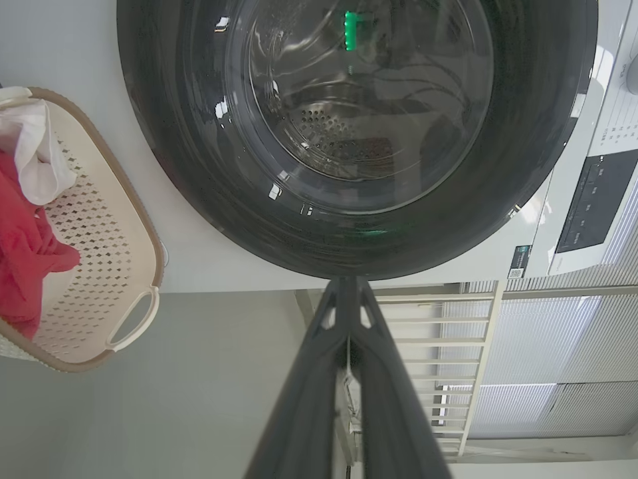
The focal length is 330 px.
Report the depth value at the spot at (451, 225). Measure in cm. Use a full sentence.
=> The range from the camera to the spot at (451, 225) is 39.8 cm.
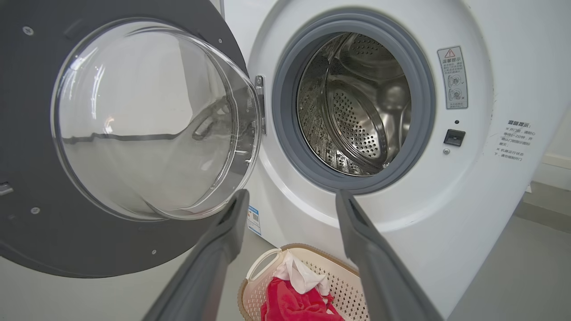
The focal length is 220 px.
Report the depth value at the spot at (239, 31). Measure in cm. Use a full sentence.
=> The range from the camera to the spot at (239, 31) is 47.6 cm.
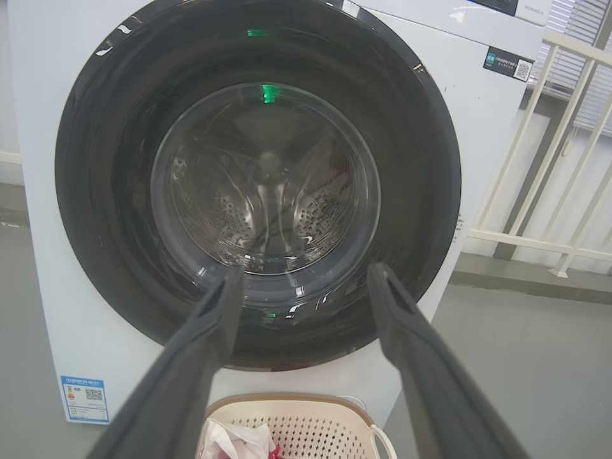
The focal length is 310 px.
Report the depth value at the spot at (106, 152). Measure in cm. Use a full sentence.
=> The range from the camera to the spot at (106, 152) is 33.4 cm.
